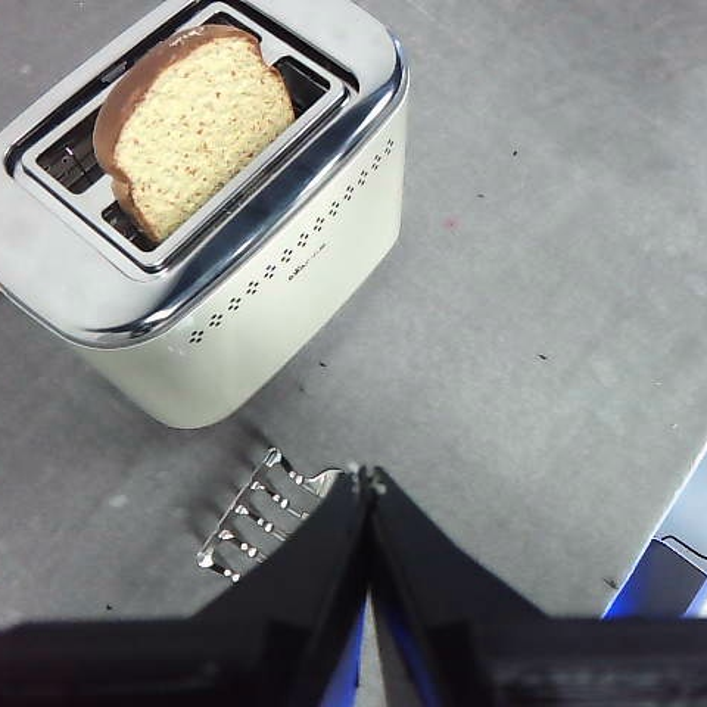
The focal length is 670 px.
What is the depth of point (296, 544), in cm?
9.8
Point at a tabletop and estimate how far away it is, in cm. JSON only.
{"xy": [592, 295], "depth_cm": 52.6}
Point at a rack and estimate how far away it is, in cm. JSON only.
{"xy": [265, 513], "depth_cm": 46.7}
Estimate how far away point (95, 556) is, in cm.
46.0
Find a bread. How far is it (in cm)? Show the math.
Pixel: (198, 124)
Endpoints: (110, 186), (262, 52)
Apparent size = √((262 - 110)² + (186 - 52)²) = 203 px
True size ≈ 10.3 cm
Distance from the camera = focal length · true size / apparent size = 670 · 10.3 / 203 = 34.0 cm
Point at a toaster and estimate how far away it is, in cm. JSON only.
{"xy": [202, 221], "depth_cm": 34.5}
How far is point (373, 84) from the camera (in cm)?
38.0
